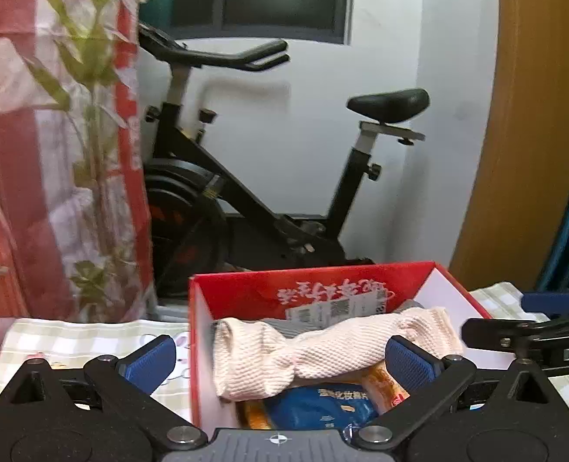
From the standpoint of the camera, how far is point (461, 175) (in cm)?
80.9

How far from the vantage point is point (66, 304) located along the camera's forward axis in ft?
1.78

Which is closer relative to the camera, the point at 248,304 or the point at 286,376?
the point at 286,376

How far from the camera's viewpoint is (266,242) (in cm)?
111.4

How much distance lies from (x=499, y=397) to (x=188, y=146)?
3.242 ft

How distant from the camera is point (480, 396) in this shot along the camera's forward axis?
0.08 m

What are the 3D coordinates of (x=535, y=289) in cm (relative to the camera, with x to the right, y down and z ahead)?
(73.5, 15.0, 73.2)

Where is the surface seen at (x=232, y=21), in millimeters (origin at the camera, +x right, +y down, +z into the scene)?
(-206, -862, 1121)

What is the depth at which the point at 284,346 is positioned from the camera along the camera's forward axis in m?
0.29

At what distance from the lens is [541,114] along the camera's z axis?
1.770 ft

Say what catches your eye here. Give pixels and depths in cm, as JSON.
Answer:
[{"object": "exercise bike", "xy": [268, 211], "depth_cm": 102.6}, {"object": "open red cardboard box", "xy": [232, 293], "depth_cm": 34.4}, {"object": "cream waffle-knit cloth", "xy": [320, 354], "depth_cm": 28.6}]

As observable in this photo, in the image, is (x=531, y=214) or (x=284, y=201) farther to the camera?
(x=284, y=201)

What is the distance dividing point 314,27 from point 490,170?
2.998 feet

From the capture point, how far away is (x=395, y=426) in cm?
5.8

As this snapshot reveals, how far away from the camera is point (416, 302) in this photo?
15.05 inches

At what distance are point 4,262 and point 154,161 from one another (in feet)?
2.10

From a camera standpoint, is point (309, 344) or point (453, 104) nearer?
point (309, 344)

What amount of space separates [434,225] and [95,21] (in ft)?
3.51
